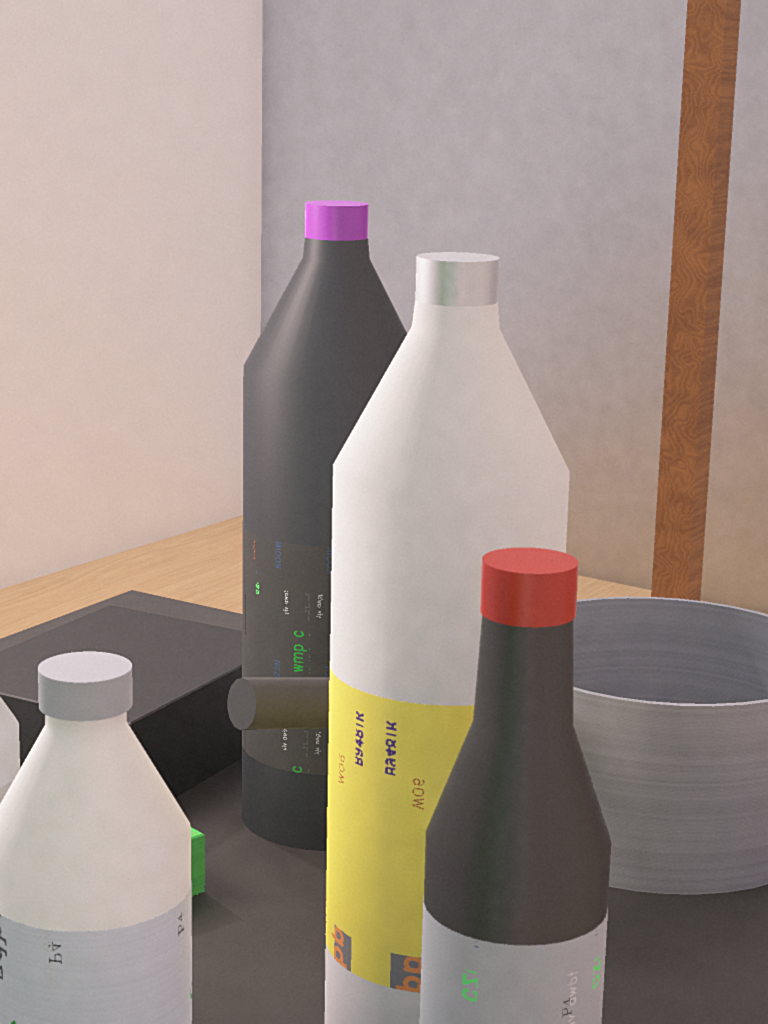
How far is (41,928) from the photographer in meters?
0.581

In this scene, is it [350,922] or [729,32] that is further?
[729,32]

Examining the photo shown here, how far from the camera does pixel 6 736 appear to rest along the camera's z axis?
2.357ft

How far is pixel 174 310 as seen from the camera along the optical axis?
15.575 ft

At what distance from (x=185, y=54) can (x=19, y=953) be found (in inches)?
167.54

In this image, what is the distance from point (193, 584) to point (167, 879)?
12.777 ft

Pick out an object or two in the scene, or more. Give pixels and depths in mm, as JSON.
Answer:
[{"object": "bottle", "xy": [93, 864], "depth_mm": 577}]

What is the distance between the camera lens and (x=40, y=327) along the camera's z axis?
436.4cm

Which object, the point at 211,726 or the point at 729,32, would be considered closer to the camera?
the point at 211,726

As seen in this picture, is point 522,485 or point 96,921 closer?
point 96,921

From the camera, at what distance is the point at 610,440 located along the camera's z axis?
4491mm

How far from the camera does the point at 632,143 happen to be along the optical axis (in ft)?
14.123

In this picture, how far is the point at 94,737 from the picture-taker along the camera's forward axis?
1.925ft

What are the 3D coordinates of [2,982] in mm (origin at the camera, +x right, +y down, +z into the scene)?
(-123, 152, 597)

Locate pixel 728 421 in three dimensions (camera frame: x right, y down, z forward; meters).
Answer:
(0.804, -0.211, 4.300)

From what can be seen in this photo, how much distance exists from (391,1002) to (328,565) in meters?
0.236

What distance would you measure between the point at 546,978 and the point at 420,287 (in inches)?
9.67

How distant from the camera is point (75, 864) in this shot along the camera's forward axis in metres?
0.576
